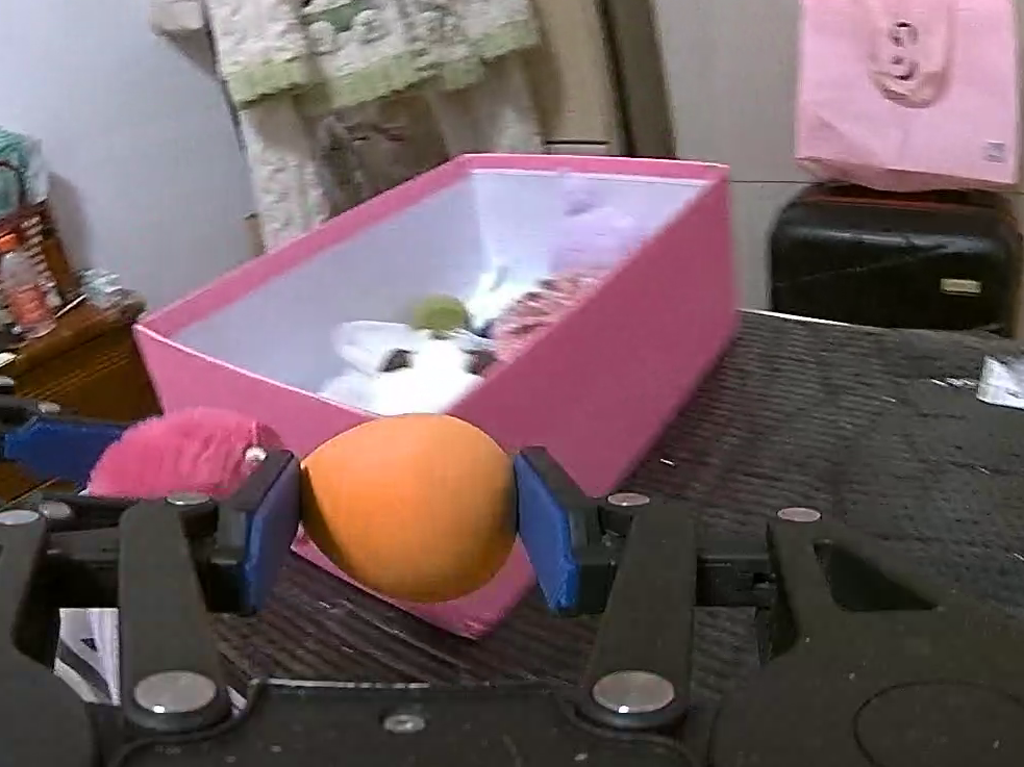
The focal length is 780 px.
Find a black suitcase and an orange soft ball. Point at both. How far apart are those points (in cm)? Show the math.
Black suitcase: at (856, 255), depth ~ 85.5 cm
Orange soft ball: at (410, 505), depth ~ 12.9 cm
Difference in the image plane ~ 57.6 cm
Depth difference = 85.5 - 12.9 = 72.6 cm
Total distance = sqrt(difference in the image plane**2 + depth difference**2) = sqrt(57.6**2 + 72.6**2) = 92.7 cm
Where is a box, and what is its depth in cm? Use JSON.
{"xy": [601, 382], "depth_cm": 32.4}
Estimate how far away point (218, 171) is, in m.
1.723
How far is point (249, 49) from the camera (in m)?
1.042
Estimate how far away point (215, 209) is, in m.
1.735
